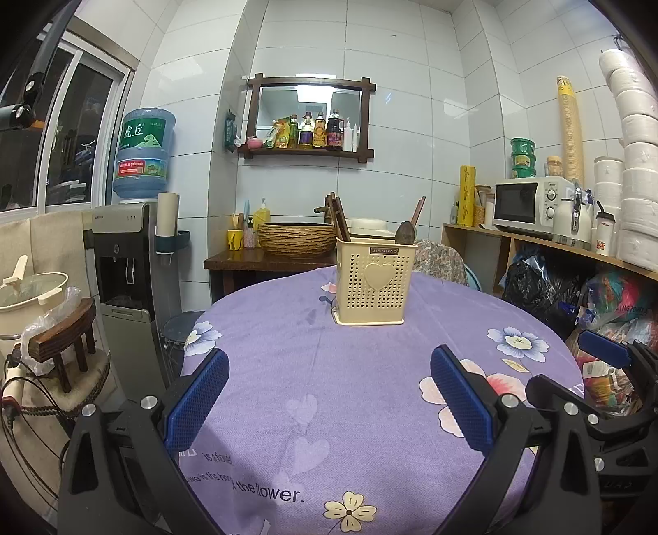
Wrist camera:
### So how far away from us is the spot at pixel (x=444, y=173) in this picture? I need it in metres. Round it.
1.41 metres.

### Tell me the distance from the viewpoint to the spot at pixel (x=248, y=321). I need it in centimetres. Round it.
45 centimetres.

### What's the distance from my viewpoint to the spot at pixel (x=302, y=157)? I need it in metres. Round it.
1.34 metres.

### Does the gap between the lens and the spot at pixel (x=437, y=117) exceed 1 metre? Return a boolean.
True

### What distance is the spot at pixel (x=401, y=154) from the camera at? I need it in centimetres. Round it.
137 centimetres.

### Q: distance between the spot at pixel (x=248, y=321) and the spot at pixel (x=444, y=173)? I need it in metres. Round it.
1.50 metres.

